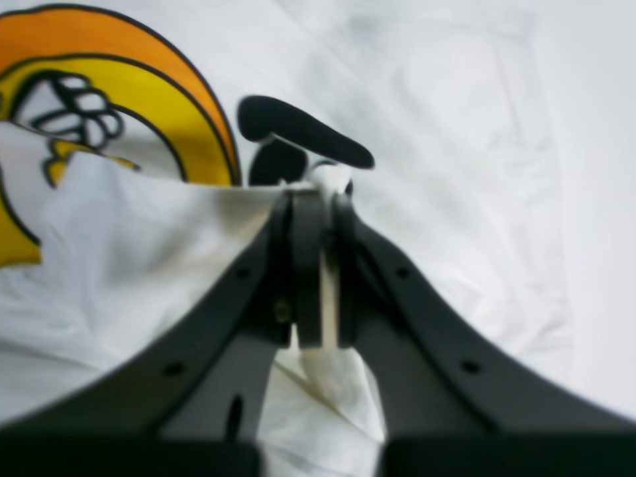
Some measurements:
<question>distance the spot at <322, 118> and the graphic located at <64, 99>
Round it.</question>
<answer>14 centimeters</answer>
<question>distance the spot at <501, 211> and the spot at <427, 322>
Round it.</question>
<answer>22 centimeters</answer>
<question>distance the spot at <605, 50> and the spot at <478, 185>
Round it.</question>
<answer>19 centimeters</answer>
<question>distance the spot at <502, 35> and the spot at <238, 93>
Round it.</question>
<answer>21 centimeters</answer>
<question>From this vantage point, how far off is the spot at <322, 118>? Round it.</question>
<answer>23 centimeters</answer>
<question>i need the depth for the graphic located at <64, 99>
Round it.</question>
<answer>19 centimeters</answer>
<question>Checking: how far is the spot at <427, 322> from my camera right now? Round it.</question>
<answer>7 centimeters</answer>
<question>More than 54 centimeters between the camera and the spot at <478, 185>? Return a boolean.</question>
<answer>false</answer>
